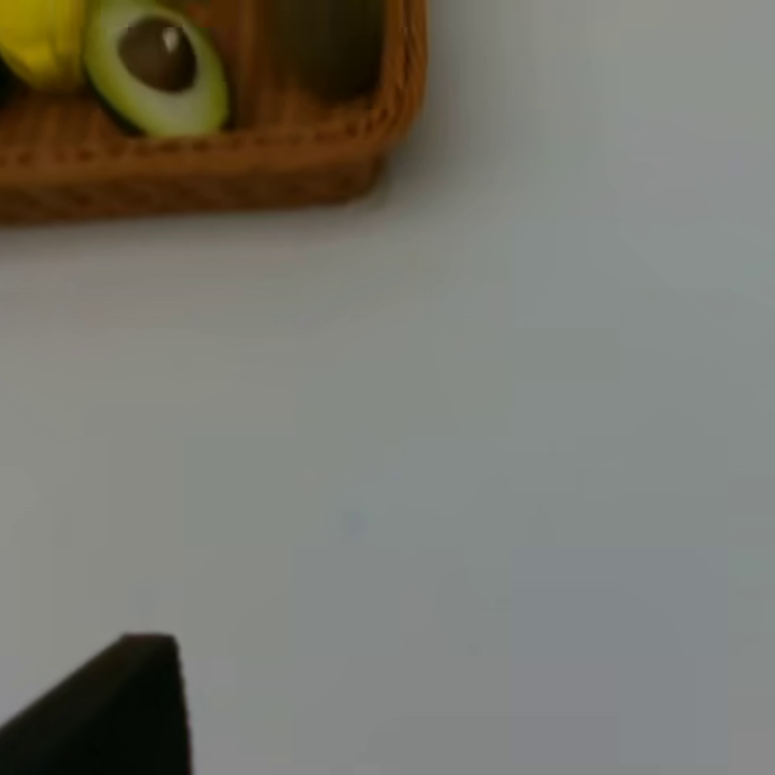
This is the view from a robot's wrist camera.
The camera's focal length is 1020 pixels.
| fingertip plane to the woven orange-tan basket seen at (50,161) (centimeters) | 34.1 |
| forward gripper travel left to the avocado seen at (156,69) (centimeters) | 40.1 |
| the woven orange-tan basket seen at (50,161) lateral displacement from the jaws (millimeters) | 193 left |
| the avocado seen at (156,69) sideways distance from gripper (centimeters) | 16.3 left |
